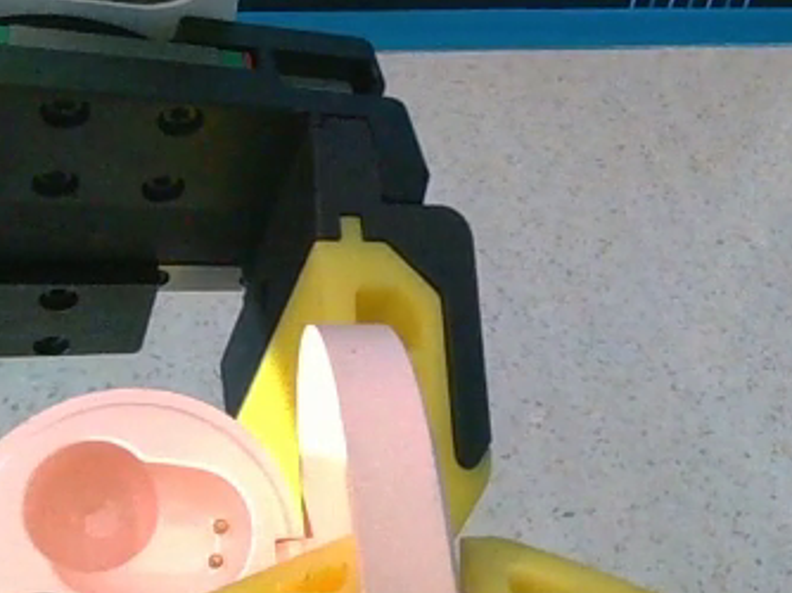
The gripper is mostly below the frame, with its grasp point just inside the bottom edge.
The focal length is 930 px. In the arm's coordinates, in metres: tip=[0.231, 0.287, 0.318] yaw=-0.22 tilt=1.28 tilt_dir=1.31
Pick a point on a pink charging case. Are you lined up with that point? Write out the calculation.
Pink charging case: pixel (131, 501)
Spot straight below the gripper: (429, 584)
Error right in the image ~ -0.033 m
Error up in the image ~ 0.013 m
Image right, in the arm's axes = (cos(yaw), sin(yaw)) = (cos(-0.22), sin(-0.22)) = (0.976, -0.218)
Image up, in the arm's axes = (-sin(yaw), cos(yaw)) = (0.218, 0.976)
Move = error right * image right + error up * image up = -0.033 * (0.976, -0.218) + 0.013 * (0.218, 0.976) = (-0.029, 0.020) m
Goal = tip + move = (0.231, 0.287) + (-0.029, 0.020) = (0.202, 0.307) m
Length of the move = sqrt((-0.029)**2 + 0.020**2) = 0.035 m
Lined up (within 0.02 m)? 0.035 >= 0.02, so no
